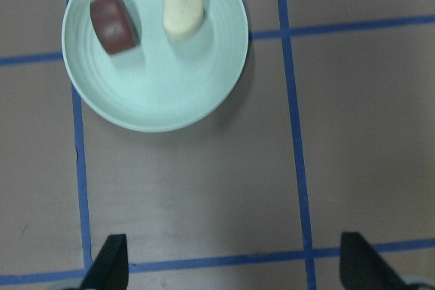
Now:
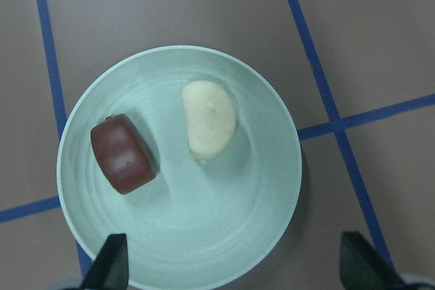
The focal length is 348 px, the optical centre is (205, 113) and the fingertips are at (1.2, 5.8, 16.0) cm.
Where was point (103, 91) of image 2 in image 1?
out of view
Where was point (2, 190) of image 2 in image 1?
[19, 40]
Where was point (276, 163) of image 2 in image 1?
[229, 52]
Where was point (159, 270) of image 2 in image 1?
[130, 114]
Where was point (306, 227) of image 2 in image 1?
[243, 107]
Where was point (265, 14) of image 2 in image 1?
out of view
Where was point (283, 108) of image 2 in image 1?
[241, 9]
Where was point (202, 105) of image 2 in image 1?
out of view
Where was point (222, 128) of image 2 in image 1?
[190, 14]
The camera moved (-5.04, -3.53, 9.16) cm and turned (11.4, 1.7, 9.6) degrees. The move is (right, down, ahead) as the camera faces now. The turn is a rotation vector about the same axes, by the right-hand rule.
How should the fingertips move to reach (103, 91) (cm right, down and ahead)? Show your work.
Match in image 1: out of view, so can't triangulate
Estimated depth ≈ 30.6 cm
Right of the camera = (x - centre x) · depth / focal length = (103 - 205) · 30.6 / 348 = -9.0 cm
Down from the camera = (y - centre y) · depth / focal length = (91 - 113) · 30.6 / 348 = -1.9 cm
From the fingertips = (right, down, depth) - fingertips = (-9.0, -1.9, 30.6) - (1.2, 5.8, 16.0) = (-10.2, -7.7, 14.6) cm
Is that point where the fingertips would close? no
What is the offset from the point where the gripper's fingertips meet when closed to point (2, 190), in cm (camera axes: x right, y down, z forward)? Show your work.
Match in image 1: (19, 40)
Lens distortion: small
With the camera's turn undone = (19, 40) rotated by (-11.4, -1.7, -9.6) degrees = (4, 142)
Disparity in y = 142 - 190 = -48 px
Pixels from centre = 142 - 113 = 29 px
Depth = (focal length · move down - pixels from centre · move ahead) / disparity = (348 · (-3.53) - 29 · 9.16) / (-48) = (-1228.44 - 265.64) / (-48) = -1494.08 / (-48) = 31.1 cm
Right of the camera = (x - centre x) · depth / focal length = (2 - 205) · 31.1 / 348 = -18.1 cm
Down from the camera = (y - centre y) · depth / focal length = (190 - 113) · 31.1 / 348 = 6.9 cm
From the fingertips = (right, down, depth) - fingertips = (-18.1, 6.9, 31.1) - (1.2, 5.8, 16.0) = (-19.3, 1.1, 15.1) cm
Is that point where the fingertips would close? no
